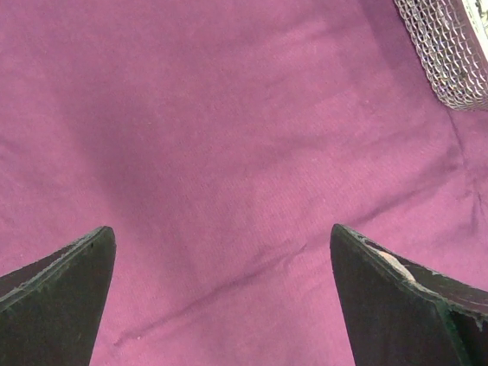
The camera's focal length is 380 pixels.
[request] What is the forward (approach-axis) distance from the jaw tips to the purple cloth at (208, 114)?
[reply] ~13.2 centimeters.
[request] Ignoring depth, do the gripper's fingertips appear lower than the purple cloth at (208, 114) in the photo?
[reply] Yes.
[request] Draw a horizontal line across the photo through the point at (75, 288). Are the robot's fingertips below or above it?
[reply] Above.
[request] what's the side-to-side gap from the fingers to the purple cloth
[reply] Left 1.0 centimeters.
